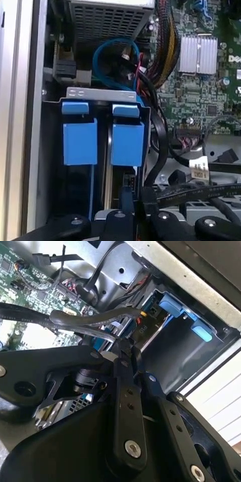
depth from camera for the surface at column 140, row 147
Report lengths in centimetres. Answer in a sentence. Judging by eye, the surface at column 140, row 147 is 17 centimeters from the camera.
hey which is further back, the surface at column 89, row 33 or the blue-framed disk at column 126, row 142
Answer in a sentence. Of the surface at column 89, row 33 and the blue-framed disk at column 126, row 142, the one with the larger depth is the surface at column 89, row 33.
Based on this photo, what's the distance between the surface at column 209, row 142 and the blue-framed disk at column 126, row 142 in centimetres? Answer in a sentence. distance from the surface at column 209, row 142 to the blue-framed disk at column 126, row 142 is roughly 19 centimeters
Tell me if the surface at column 209, row 142 is beyond 60 centimeters from the camera. no
depth from camera for the surface at column 169, row 46
Report lengths in centimetres. Answer in a sentence. Seen from the camera, the surface at column 169, row 46 lies at a depth of 24 centimeters.
Is the surface at column 20, row 144 farther from the camera than the surface at column 32, row 69, or is it the other way around? Answer in a sentence. Of the surface at column 20, row 144 and the surface at column 32, row 69, the more remote from the camera is the surface at column 20, row 144.
Estimate how far the surface at column 32, row 69 lies from the surface at column 169, row 46 in the physical scene. Report lengths in centimetres. Answer in a sentence. The straight-line distance between the surface at column 169, row 46 and the surface at column 32, row 69 is 13 centimeters.
How distant is the surface at column 140, row 147 from the surface at column 20, row 144 in centimetres? Answer in a sentence. Between the surface at column 20, row 144 and the surface at column 140, row 147, the distance is 19 centimeters.
